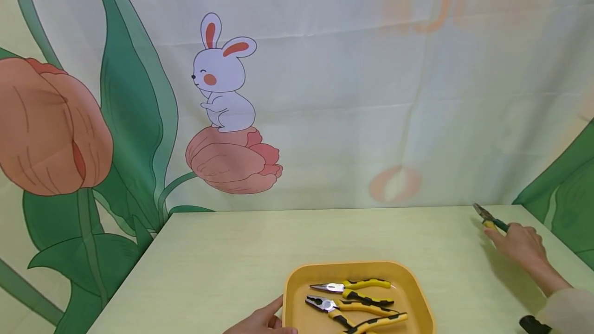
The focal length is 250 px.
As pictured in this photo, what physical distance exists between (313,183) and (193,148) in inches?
12.36

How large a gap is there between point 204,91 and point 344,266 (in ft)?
1.592

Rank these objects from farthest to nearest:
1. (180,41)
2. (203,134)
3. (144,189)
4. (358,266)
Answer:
(144,189) → (203,134) → (358,266) → (180,41)

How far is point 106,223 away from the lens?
1.749 feet

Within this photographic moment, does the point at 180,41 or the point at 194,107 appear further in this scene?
the point at 194,107

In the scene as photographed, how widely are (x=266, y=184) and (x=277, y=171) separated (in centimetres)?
6.1

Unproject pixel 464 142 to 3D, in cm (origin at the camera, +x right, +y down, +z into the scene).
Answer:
(38.2, -6.2, 59.0)

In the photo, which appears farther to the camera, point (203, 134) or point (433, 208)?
point (433, 208)

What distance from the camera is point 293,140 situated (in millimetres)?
576

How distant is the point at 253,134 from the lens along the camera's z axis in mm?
565

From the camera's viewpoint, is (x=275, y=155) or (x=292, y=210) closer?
(x=275, y=155)

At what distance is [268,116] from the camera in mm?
538

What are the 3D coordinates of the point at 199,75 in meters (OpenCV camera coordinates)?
(-0.201, -0.196, 0.483)

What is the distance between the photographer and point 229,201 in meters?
0.713

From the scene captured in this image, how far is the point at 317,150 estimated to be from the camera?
1.949 feet

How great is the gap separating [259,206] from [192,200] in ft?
0.639

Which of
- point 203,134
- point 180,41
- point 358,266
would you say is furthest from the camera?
point 203,134

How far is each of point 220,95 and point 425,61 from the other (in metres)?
0.410

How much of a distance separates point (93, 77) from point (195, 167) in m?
0.283

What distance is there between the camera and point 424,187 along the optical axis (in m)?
0.674

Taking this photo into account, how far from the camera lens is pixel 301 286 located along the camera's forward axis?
0.506 m

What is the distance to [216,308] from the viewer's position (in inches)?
19.14

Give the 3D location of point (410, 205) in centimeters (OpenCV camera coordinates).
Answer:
(30.7, 12.6, 71.0)
